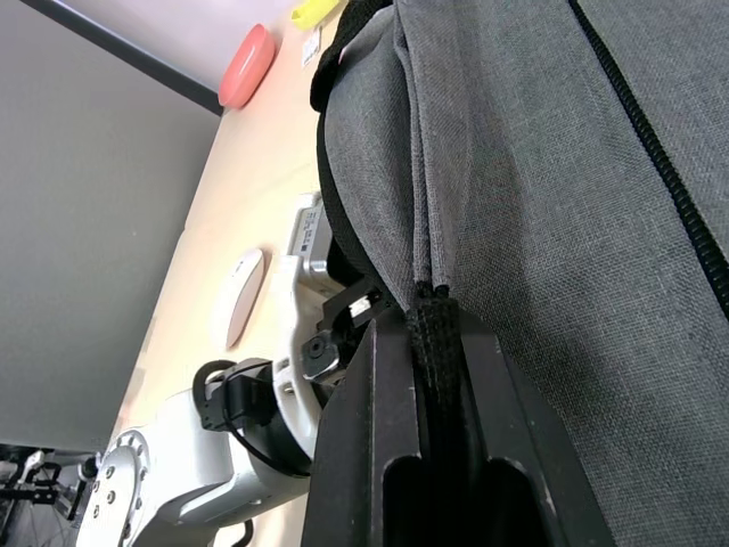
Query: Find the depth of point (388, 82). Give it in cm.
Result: About 11.7cm from the camera.
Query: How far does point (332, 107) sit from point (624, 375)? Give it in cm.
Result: Roughly 10.5cm in a straight line.
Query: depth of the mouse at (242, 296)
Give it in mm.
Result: I'd estimate 430mm.
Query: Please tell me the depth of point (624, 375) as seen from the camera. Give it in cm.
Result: About 9.2cm from the camera.
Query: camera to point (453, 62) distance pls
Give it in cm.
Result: Close to 11.9cm.
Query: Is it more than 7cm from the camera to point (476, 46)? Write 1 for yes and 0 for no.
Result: 1
